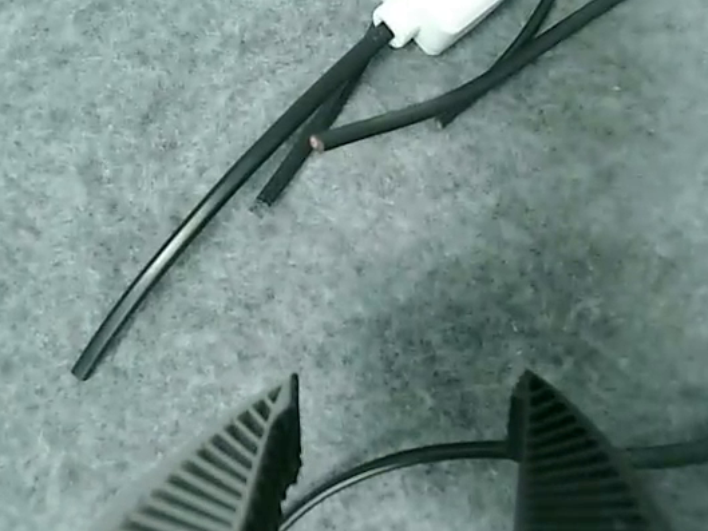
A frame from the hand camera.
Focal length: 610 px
1. Which sits further from the lens, the spot at pixel (261,419) or the spot at pixel (150,412)?
The spot at pixel (150,412).
2. What's the depth of the spot at pixel (47,205) in this frame in cm?
15.0 cm.
3. Which is farther out, the spot at pixel (503,458) or the spot at pixel (7,18)?
The spot at pixel (7,18).
4. Estimate the true distance between the spot at pixel (46,298) and the spot at pixel (47,205). (in cm)
2.3 cm.
